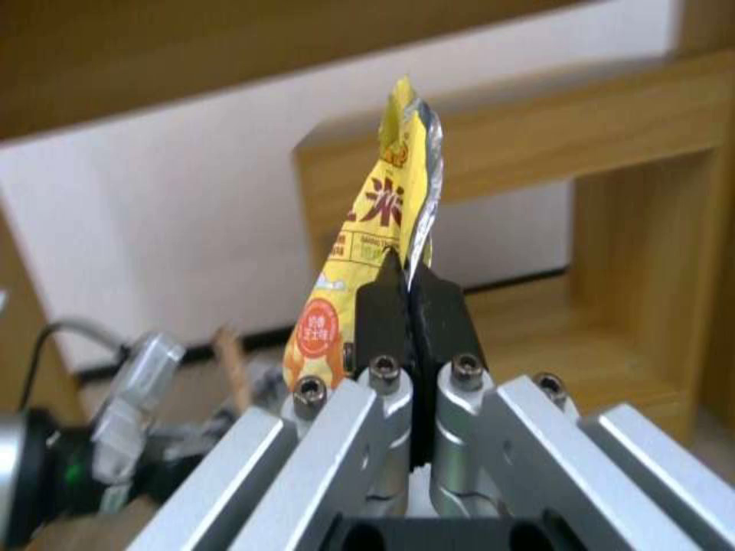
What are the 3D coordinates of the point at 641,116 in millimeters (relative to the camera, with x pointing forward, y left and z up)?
(480, -356, 152)

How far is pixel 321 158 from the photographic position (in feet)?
1.603

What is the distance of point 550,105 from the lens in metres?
0.476

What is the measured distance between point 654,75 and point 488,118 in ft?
0.694

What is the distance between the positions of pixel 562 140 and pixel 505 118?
0.263 feet

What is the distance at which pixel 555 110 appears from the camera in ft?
1.568

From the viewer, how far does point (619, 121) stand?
0.481 meters

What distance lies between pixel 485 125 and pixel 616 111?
170 millimetres

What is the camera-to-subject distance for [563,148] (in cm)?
48.9

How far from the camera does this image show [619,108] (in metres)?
0.477

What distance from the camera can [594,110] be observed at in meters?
0.478

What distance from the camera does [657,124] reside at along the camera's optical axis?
18.99 inches

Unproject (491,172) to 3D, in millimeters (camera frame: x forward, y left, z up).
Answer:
(497, -165, 101)
